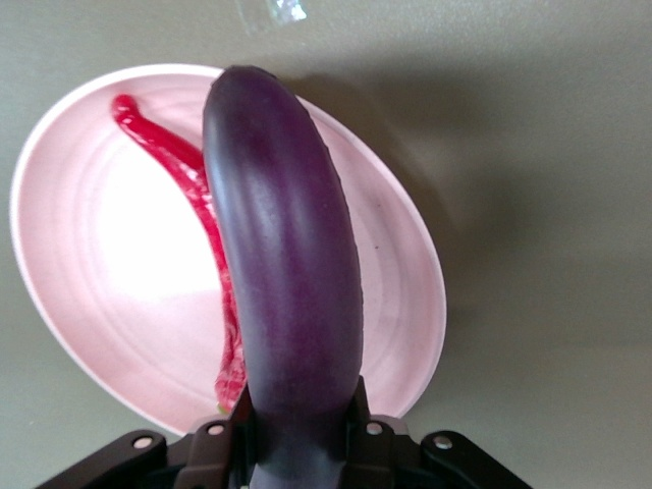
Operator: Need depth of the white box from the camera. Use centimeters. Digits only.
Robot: No white box in view
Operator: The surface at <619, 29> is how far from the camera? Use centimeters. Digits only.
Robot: 12.9
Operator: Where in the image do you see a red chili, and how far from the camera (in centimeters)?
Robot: <167, 154>, 16.6 centimetres
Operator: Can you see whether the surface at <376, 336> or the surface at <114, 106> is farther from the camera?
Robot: surface at <376, 336>
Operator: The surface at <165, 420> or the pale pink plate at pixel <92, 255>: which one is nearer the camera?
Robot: pale pink plate at pixel <92, 255>
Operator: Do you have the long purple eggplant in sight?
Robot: Yes
